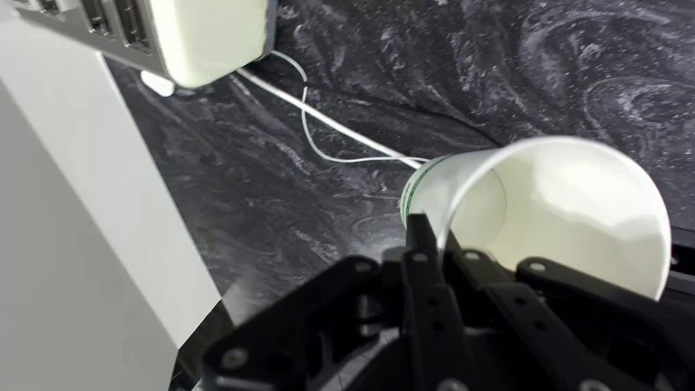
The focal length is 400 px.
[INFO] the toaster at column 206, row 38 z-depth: 42 centimetres.
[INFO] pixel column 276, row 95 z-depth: 60 centimetres.
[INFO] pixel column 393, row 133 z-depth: 55 centimetres.
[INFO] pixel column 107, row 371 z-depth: 76 centimetres.
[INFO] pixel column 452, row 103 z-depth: 49 centimetres.
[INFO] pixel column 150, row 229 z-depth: 94 centimetres.
